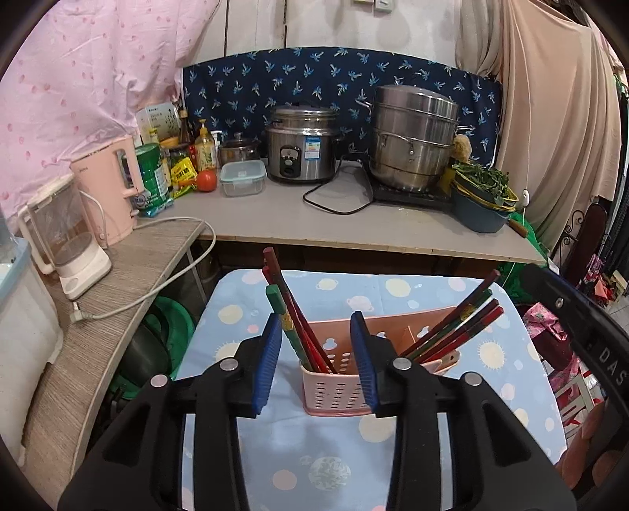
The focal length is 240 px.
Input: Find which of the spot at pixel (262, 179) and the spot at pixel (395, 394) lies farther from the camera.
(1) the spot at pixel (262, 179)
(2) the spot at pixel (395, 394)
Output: 1
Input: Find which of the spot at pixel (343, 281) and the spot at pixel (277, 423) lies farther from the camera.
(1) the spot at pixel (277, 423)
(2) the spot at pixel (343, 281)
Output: 2
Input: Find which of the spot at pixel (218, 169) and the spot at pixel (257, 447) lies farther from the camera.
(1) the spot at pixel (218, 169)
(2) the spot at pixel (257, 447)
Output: 1
